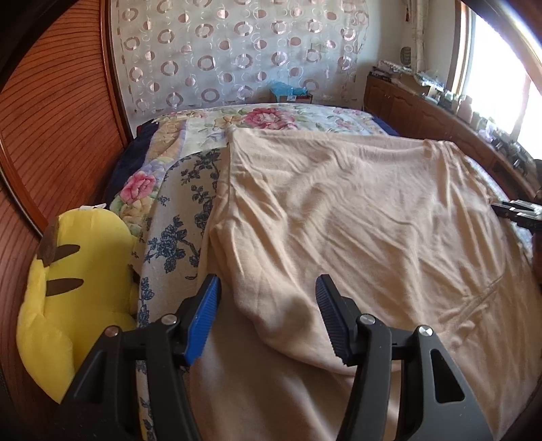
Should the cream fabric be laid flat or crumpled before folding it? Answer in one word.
Flat
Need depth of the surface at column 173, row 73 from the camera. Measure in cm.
127.2 centimetres.
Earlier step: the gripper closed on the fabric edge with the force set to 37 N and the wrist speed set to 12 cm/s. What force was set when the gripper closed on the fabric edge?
The force was set to 37 N.
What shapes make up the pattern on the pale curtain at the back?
The curtain has a pattern of rings or circles.
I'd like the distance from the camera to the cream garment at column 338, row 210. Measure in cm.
17.3 centimetres.
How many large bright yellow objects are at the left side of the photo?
There is one large bright yellow object at the left.
